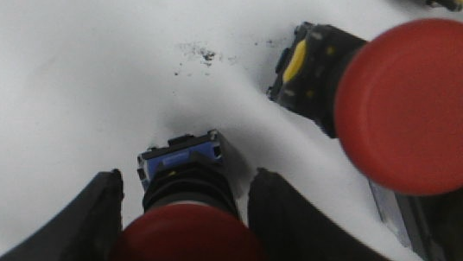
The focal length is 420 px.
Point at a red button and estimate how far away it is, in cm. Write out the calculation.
Location: (398, 106)
Edge pixels: (399, 26), (399, 191)
Size in pixels = 191 - 26 = 165 px
Real size ≈ 3.6 cm
Distance = focal length * real size / size in pixels = 420 * 3.6 / 165 = 9.2 cm
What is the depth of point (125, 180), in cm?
17.1
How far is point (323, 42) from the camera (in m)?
0.121
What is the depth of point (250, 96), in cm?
16.6
